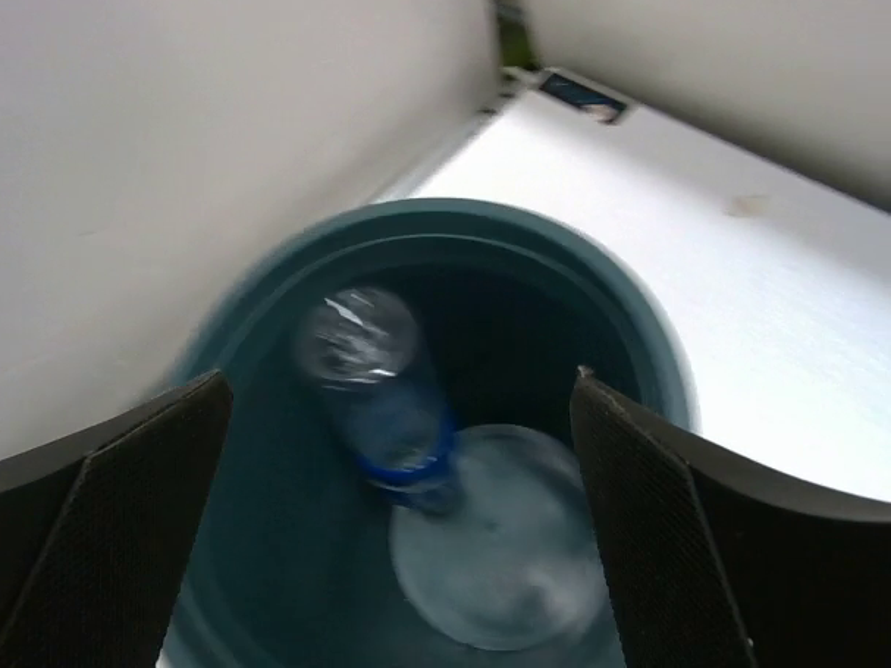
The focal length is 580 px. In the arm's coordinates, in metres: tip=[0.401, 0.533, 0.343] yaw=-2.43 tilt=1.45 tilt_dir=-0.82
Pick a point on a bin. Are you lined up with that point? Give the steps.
Bin: at (517, 301)
Going straight down, the gripper lands at: (542, 568)
Error right in the image ≈ 0.020 m (measured parallel to the ground, though from here the point appears left of the landing spot)
Error up in the image ≈ 0.099 m
Image right, in the arm's axes = (cos(yaw), sin(yaw)) = (cos(-2.43), sin(-2.43)) = (-0.757, -0.653)
Image up, in the arm's axes = (-sin(yaw), cos(yaw)) = (0.653, -0.757)
Move = error right × image right + error up × image up = 0.020 × (-0.757, -0.653) + 0.099 × (0.653, -0.757) = (0.050, -0.088) m
New position = tip + move = (0.401, 0.533) + (0.050, -0.088) = (0.451, 0.445) m
Distance to move = √(0.050² + (-0.088)²) = 0.101 m
Lined up (within 0.02 m)? 0.101 ≥ 0.02, so no
